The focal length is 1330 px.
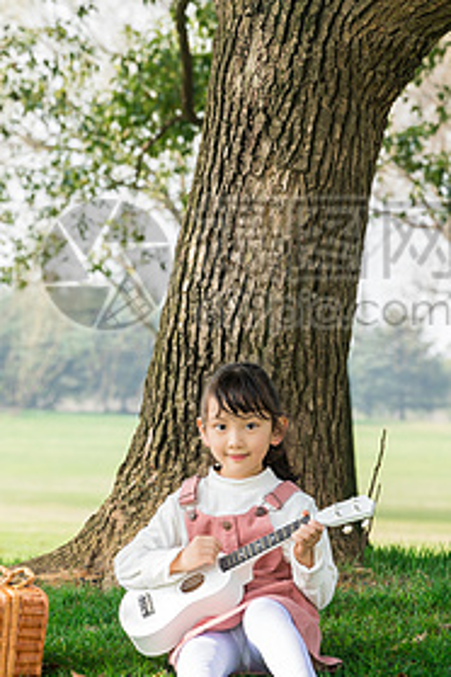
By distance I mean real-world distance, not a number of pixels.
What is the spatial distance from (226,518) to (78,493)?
25396mm

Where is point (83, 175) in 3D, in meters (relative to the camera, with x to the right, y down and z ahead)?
(-1.44, -1.65, 13.49)

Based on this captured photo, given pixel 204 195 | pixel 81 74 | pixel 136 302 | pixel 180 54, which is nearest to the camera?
pixel 204 195

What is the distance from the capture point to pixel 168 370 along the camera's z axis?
625 cm

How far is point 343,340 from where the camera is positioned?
253 inches

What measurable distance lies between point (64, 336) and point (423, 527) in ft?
81.9

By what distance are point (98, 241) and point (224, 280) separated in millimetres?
9149

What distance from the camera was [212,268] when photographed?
626cm

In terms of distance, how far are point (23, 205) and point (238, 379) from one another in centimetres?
1066

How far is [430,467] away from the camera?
36755 millimetres

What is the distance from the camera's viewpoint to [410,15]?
19.9 ft

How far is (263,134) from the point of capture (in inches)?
245

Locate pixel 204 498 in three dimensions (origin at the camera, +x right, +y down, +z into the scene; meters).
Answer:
(-0.07, 0.57, 4.83)

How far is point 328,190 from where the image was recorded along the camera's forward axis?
621 cm

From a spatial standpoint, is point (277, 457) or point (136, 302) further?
point (136, 302)

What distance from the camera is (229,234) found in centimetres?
625

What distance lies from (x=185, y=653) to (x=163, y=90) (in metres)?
7.57

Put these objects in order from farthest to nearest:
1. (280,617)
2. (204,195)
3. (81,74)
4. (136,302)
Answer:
(136,302) → (81,74) → (204,195) → (280,617)

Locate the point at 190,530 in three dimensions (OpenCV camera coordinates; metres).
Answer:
(-0.12, 0.67, 4.75)

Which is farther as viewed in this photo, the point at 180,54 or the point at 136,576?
the point at 180,54

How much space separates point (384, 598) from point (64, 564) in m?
1.58

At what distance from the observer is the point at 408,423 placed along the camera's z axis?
44.9 m

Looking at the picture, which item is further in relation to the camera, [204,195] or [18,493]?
[18,493]
